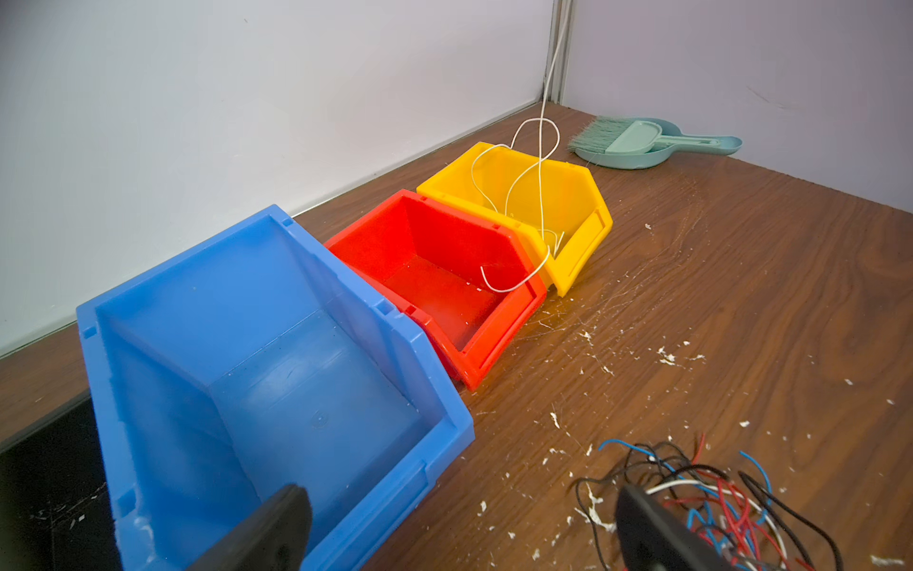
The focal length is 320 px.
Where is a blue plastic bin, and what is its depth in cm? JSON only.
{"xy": [264, 377], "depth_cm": 30.8}
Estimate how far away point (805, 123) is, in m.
0.424
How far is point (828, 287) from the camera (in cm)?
32.2
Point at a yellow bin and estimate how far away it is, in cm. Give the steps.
Position in the image: (575, 209)
Endpoints: (464, 153), (595, 248)
Apparent size = √((595 - 464)² + (248 - 153)²) = 162 px
Actual size ≈ 18.7 cm
Distance = focal length × actual size / apparent size = 320 × 18.7 / 162 = 36.9 cm
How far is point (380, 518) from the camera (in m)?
0.186
